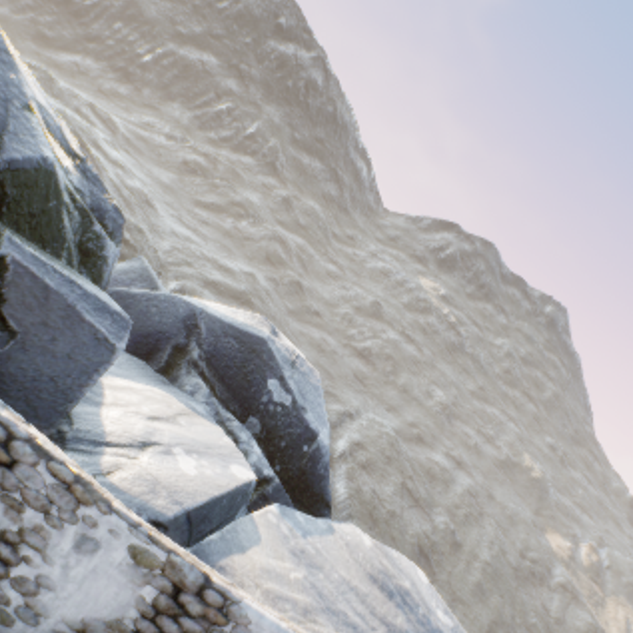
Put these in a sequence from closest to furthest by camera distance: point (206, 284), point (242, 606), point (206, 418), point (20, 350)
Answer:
point (242, 606) → point (20, 350) → point (206, 418) → point (206, 284)

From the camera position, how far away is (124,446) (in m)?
11.0

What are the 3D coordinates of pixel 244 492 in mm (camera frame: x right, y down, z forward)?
(-1384, 3455, 12175)

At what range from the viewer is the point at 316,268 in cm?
6726

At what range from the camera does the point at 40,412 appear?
1003 centimetres

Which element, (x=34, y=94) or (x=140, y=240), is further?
(x=140, y=240)

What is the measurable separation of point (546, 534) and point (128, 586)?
56.6 meters

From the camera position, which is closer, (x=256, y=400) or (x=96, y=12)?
(x=256, y=400)

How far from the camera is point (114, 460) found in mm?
10392

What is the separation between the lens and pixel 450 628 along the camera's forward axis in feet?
51.0

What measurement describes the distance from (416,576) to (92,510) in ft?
36.7

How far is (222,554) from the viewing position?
33.4 ft

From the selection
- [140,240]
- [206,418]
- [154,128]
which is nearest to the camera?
[206,418]

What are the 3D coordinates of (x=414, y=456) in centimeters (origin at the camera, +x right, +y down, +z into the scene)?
(730, 1056, 4646)

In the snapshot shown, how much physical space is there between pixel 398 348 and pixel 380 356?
5.04m

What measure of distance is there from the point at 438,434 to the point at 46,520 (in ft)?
164

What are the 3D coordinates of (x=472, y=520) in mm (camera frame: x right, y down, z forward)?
(11069, 14583, 43792)

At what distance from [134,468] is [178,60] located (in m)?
74.1

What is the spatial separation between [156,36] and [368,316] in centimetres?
4054

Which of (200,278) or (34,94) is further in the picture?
(200,278)

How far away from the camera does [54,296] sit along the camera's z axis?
9798 millimetres

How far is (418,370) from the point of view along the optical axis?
208 feet

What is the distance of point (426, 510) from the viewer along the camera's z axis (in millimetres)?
40329
